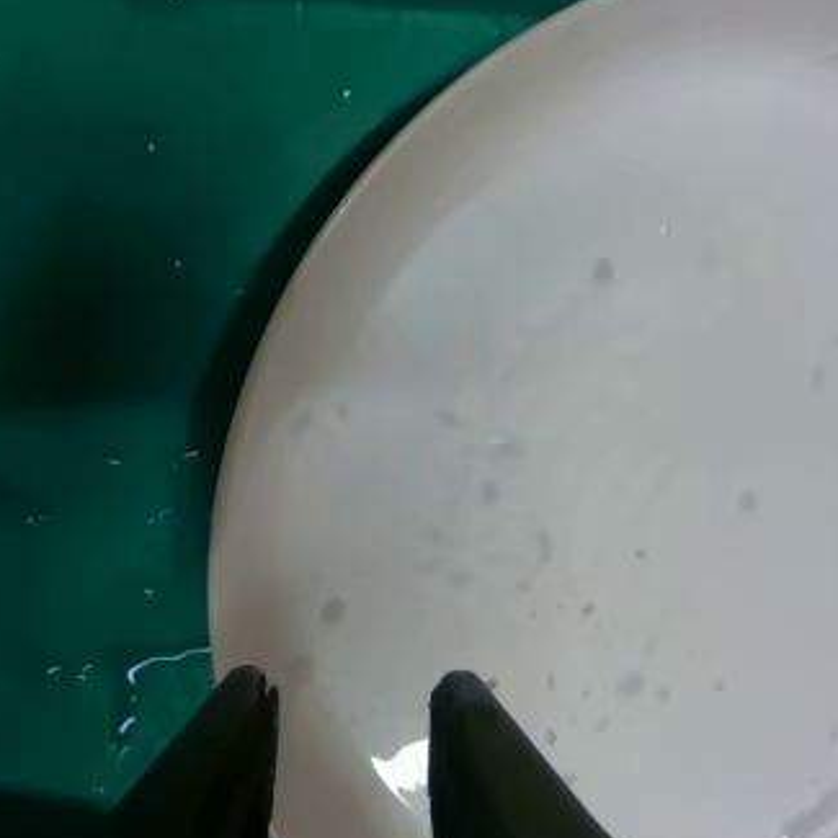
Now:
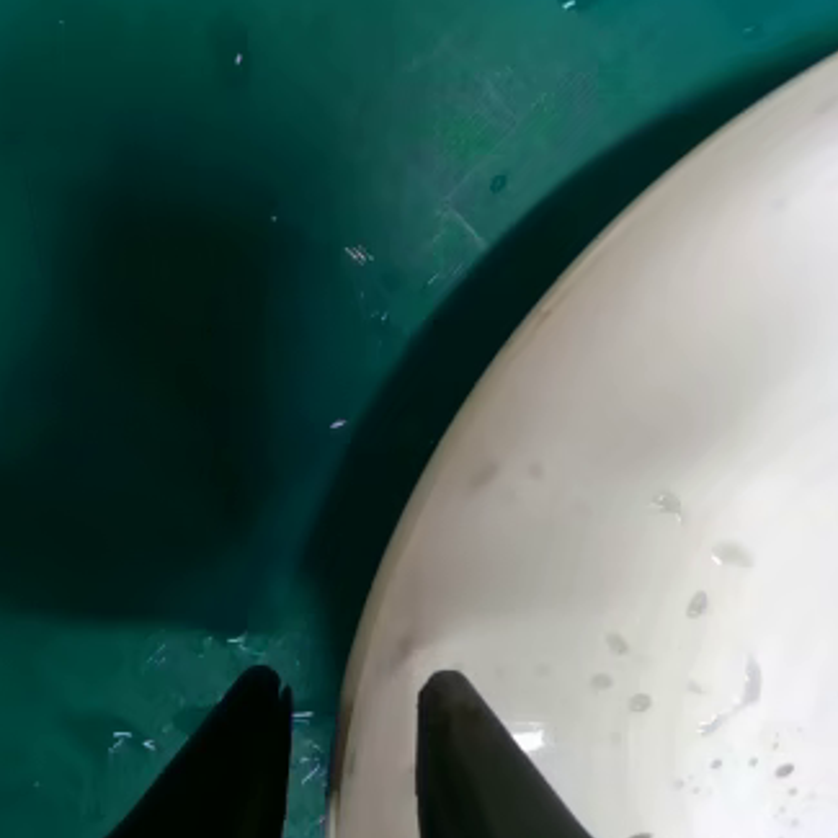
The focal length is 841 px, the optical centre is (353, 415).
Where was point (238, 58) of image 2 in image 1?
[151, 146]
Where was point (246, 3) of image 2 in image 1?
[161, 114]
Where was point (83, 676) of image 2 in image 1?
[32, 616]
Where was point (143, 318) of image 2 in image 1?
[82, 339]
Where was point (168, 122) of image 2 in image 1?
[103, 197]
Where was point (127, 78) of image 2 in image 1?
[73, 165]
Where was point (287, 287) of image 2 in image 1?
[191, 317]
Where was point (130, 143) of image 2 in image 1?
[75, 211]
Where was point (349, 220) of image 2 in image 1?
[236, 269]
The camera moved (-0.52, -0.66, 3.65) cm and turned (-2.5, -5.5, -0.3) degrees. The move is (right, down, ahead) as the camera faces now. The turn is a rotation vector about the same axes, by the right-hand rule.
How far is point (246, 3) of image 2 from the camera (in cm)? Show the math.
In image 1: (161, 114)
Lens distortion: small
With the camera's turn undone = (161, 114) rotated by (2.5, 5.5, 0.3) degrees = (244, 77)
Disparity in y = 77 - 3 = 74 px
Pixels from centre = 77 - 415 = -338 px
Depth = (focal length * move down - pixels from centre * move ahead) / disparity = (841 * (-0.66) - (-338) * 3.65) / 74 = (-555.06 - (-1233.7)) / 74 = 678.64 / 74 = 9.2 cm
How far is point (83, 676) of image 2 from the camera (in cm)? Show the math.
In image 1: (32, 616)
Lens distortion: small
With the camera's turn undone = (32, 616) rotated by (2.5, 5.5, 0.3) degrees = (123, 571)
Disparity in y = 571 - 676 = -105 px
Pixels from centre = 571 - 415 = 156 px
Depth = (focal length * move down - pixels from centre * move ahead) / disparity = (841 * (-0.66) - 156 * 3.65) / (-105) = (-555.06 - 569.4) / (-105) = -1124.46 / (-105) = 10.7 cm
